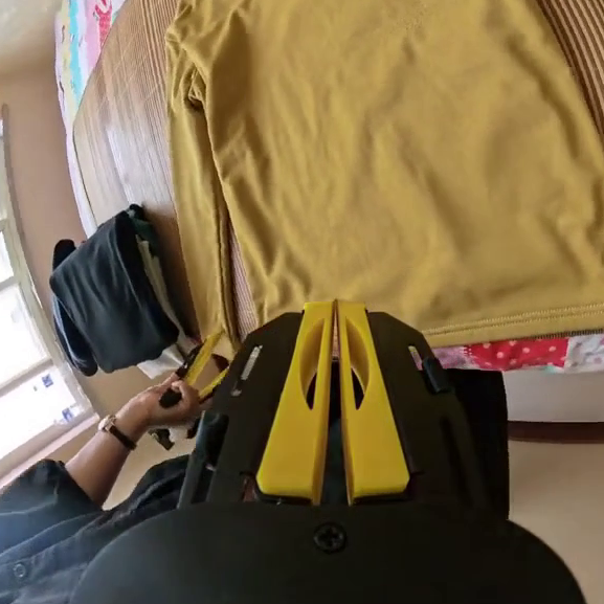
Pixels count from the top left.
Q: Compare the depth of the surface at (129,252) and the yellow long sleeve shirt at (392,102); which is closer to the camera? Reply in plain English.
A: The yellow long sleeve shirt at (392,102) is closer.
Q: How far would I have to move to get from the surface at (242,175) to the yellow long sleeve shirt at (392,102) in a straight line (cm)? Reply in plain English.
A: It's about 20.6 cm.
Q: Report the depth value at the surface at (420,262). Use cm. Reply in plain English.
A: Estimated at 25.4 cm.
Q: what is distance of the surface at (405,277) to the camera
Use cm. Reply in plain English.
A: Looks like 26.8 cm.
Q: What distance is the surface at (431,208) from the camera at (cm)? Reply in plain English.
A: The depth is 23.1 cm.
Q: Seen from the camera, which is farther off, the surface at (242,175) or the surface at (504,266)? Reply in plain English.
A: The more distant is the surface at (242,175).
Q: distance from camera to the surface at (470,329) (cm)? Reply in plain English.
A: 24.4 cm, roughly.
